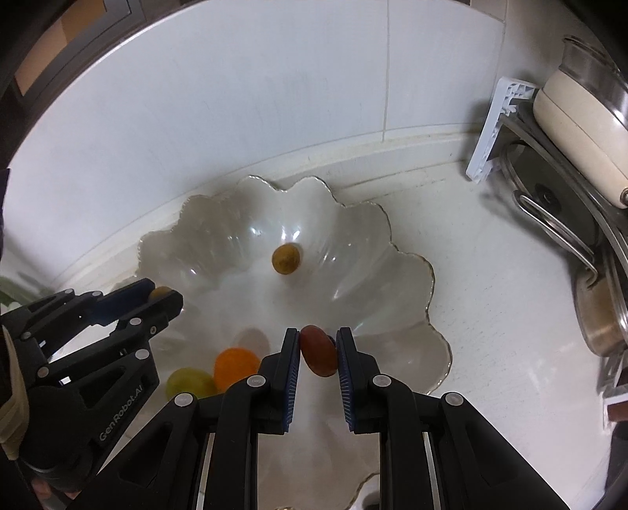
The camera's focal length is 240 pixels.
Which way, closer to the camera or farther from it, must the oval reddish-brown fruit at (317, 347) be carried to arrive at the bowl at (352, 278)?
farther
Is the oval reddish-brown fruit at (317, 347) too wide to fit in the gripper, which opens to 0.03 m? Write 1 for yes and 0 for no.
0
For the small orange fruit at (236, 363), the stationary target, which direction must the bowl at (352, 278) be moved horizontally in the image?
left
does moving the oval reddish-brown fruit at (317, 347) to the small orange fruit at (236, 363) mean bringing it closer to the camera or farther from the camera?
farther
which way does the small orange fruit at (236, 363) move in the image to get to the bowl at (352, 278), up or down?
up
